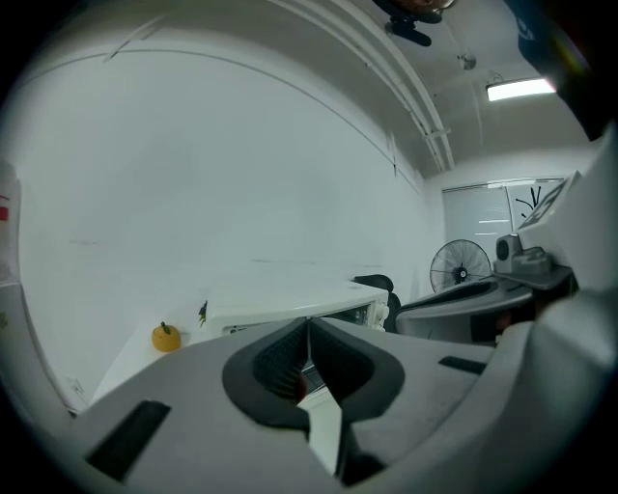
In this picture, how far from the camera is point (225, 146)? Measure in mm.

494 mm.

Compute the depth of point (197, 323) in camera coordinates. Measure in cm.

44.1 cm.

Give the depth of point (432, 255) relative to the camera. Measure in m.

1.980 m.

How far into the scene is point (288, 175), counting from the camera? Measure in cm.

66.1 cm.

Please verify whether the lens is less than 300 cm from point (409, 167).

Yes.

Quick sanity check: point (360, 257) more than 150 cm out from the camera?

No.

